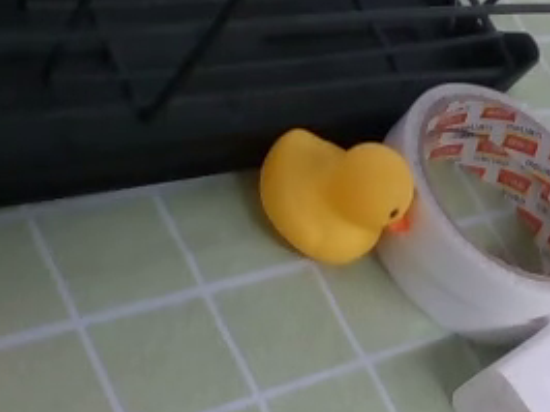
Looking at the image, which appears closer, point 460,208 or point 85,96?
point 85,96

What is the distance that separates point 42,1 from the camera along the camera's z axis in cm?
42.6

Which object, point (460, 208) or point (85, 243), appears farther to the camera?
point (460, 208)

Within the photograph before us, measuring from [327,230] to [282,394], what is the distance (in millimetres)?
61

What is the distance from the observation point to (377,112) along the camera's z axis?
46.1cm

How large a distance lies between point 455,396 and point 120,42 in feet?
0.55

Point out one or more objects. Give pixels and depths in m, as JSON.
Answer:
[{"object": "yellow rubber duck", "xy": [333, 193], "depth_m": 0.427}]

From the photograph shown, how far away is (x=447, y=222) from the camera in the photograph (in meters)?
0.43

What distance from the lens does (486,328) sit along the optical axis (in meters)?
0.45

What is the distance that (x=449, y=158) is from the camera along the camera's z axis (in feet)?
1.65

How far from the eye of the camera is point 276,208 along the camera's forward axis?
43.2 centimetres

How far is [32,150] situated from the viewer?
1.272 ft

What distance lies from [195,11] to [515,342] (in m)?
0.17

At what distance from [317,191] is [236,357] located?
0.07m

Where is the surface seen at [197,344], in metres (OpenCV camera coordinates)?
(-0.025, 0.044, 0.397)

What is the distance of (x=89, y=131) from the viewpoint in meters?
0.40

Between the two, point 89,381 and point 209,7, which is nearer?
point 89,381

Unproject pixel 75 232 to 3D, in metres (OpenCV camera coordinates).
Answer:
(-0.064, 0.009, 0.399)
